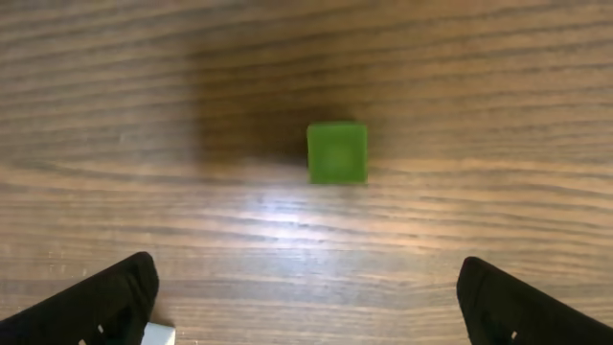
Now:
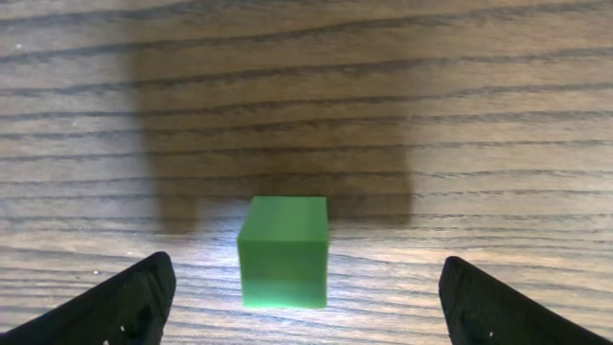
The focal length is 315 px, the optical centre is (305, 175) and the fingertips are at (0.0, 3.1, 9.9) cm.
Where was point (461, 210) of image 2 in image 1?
[453, 126]
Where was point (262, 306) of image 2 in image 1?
[323, 182]
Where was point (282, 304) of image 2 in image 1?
[336, 179]
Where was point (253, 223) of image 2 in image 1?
[314, 127]
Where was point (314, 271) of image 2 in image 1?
[356, 153]
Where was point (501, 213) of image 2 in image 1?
[483, 126]
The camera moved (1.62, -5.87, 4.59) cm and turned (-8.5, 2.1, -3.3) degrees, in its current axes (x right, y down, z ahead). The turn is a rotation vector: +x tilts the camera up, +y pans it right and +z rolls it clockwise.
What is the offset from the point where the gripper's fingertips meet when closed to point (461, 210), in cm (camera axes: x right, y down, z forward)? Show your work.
Same point in image 1: (453, 126)
Lens distortion: small
With the camera's turn undone = (453, 126) rotated by (8.5, -2.1, 3.3) degrees = (448, 86)
Shift in y = 86 − 210 = -124 px
Pixels from centre = 86 − 175 = -89 px
Depth = (focal length × move down − pixels from centre × move ahead) / shift = (315 × (-5.87) − (-89) × 4.59) / (-124) = (-1849.05 − (-408.51)) / (-124) = -1440.54 / (-124) = 11.6 cm
Right of the camera = (x − centre x) × depth / focal length = (461 − 305) × 11.6 / 315 = 5.7 cm
Down from the camera = (y − centre y) × depth / focal length = (210 − 175) × 11.6 / 315 = 1.3 cm
From the fingertips = (right, down, depth) − fingertips = (5.7, 1.3, 11.6) − (0.0, 3.1, 9.9) = (5.7, -1.8, 1.7) cm
Between the fingers? no
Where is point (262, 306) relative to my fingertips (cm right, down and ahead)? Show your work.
Same point in image 1: (323, 182)
Lens distortion: small
With the camera's turn undone = (323, 182) rotated by (8.5, -2.1, 3.3) degrees = (312, 136)
Shift in y = 136 − 306 = -170 px
Pixels from centre = 136 − 175 = -39 px
Depth = (focal length × move down − pixels from centre × move ahead) / shift = (315 × (-5.87) − (-39) × 4.59) / (-170) = (-1849.05 − (-179.01)) / (-170) = -1670.04 / (-170) = 9.8 cm
Right of the camera = (x − centre x) × depth / focal length = (262 − 305) × 9.8 / 315 = -1.3 cm
Down from the camera = (y − centre y) × depth / focal length = (306 − 175) × 9.8 / 315 = 4.1 cm
From the fingertips = (right, down, depth) − fingertips = (-1.3, 4.1, 9.8) − (0.0, 3.1, 9.9) = (-1.3, 1.0, -0.1) cm
Between the fingers? yes
